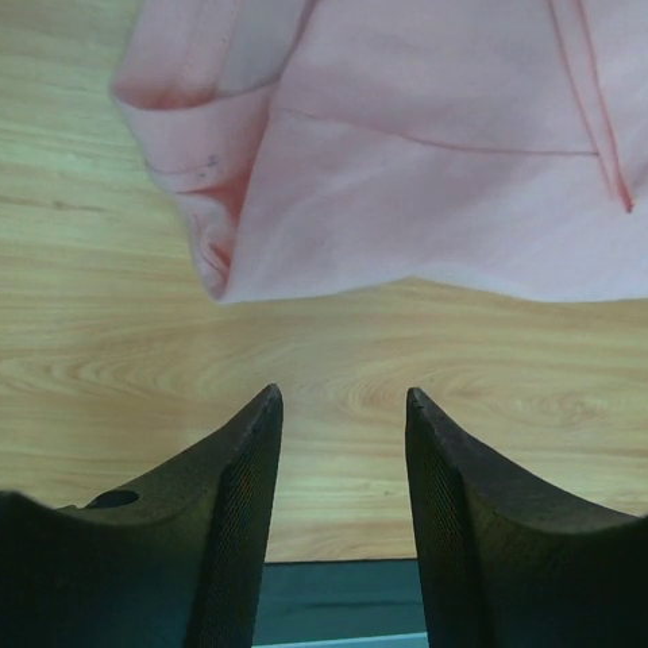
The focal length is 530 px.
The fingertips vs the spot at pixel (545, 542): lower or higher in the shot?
Higher.
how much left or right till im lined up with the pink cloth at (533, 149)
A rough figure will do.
Right: 74 millimeters.
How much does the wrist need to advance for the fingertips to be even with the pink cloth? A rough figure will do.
Around 105 millimeters.
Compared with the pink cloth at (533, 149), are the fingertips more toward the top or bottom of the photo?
Bottom.
